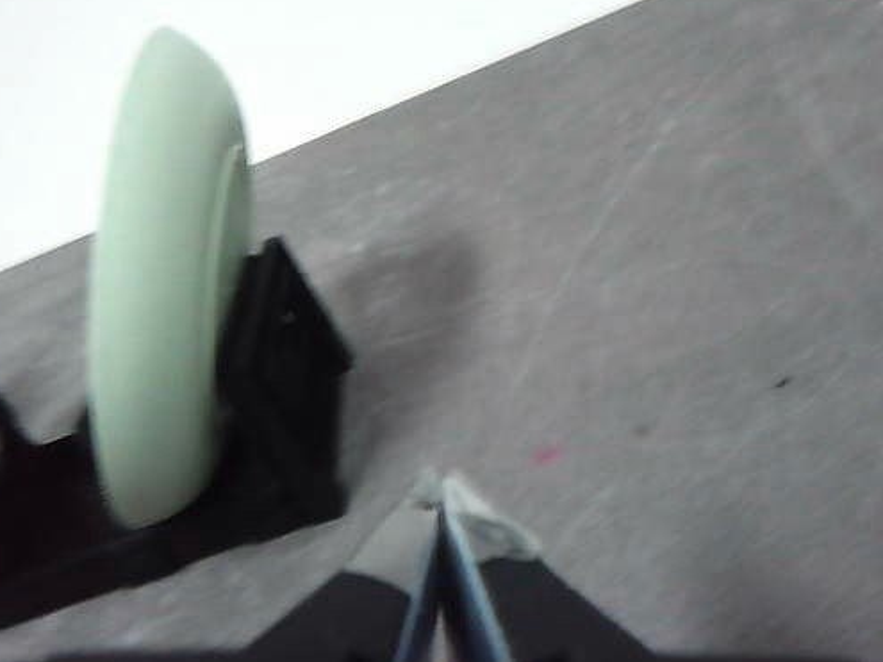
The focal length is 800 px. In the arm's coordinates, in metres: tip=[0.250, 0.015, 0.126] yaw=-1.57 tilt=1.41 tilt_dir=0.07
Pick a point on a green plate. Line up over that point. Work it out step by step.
Green plate: at (161, 273)
Where the gripper would land: below the picture
Offset right in the picture ≈ -0.087 m
Offset up in the picture ≈ 0.120 m
Picture right, in the arm's axes = (cos(yaw), sin(yaw)) = (cos(-1.57), sin(-1.57)) = (0.001, -1.000)
Picture up, in the arm's axes = (-sin(yaw), cos(yaw)) = (1.000, 0.001)
Move = offset right · picture right + offset up · picture up = -0.087 · (0.001, -1.000) + 0.120 · (1.000, 0.001) = (0.120, 0.087) m
New position = tip + move = (0.250, 0.015) + (0.120, 0.087) = (0.370, 0.102) m
Length of the move = √(0.120² + 0.087²) = 0.148 m
Lined up before moving (within 0.02 m)? 0.148 ≥ 0.02, so no
